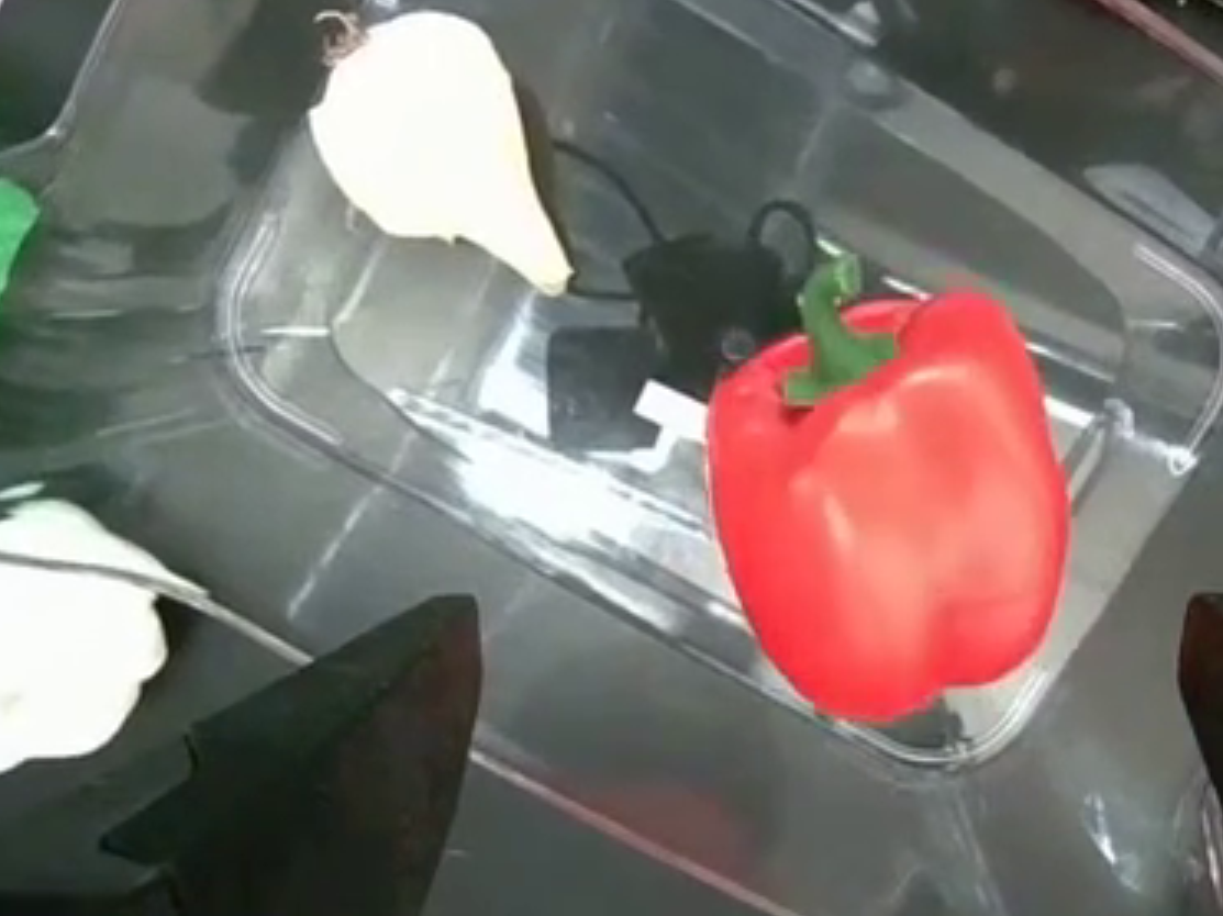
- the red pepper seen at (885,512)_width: 69 mm
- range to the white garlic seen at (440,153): 228 mm
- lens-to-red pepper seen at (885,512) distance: 199 mm
